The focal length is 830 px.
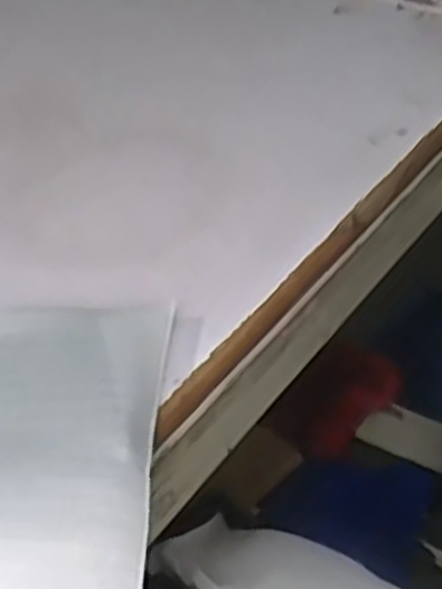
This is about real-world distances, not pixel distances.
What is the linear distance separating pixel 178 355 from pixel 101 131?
0.177m

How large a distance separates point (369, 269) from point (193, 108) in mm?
142

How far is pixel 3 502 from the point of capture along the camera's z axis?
0.885ft

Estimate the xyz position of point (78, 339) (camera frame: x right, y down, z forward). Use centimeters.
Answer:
(-5.4, 1.8, 32.6)

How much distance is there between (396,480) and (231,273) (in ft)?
1.761

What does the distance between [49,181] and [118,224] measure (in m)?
0.055

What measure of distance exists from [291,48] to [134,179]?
0.165m

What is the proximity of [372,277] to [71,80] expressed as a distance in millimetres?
220

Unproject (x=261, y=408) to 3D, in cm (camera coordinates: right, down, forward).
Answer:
(1.8, 5.2, 37.3)

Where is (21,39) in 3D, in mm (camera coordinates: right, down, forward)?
(-124, -158, 565)

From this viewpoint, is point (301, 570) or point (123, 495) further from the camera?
point (301, 570)

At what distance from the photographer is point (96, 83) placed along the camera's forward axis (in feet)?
1.668

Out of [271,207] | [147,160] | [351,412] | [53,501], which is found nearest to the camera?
[53,501]

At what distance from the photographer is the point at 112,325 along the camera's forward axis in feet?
1.085

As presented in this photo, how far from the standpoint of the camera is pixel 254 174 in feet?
1.399

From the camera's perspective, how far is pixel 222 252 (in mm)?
382

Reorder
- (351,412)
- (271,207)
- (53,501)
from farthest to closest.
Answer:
(351,412)
(271,207)
(53,501)

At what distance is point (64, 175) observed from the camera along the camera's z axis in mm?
443

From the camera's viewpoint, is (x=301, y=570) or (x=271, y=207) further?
(x=301, y=570)

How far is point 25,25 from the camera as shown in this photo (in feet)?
1.918

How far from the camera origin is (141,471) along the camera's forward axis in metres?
0.282

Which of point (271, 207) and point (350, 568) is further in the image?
point (350, 568)

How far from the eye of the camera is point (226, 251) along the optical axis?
38.3cm
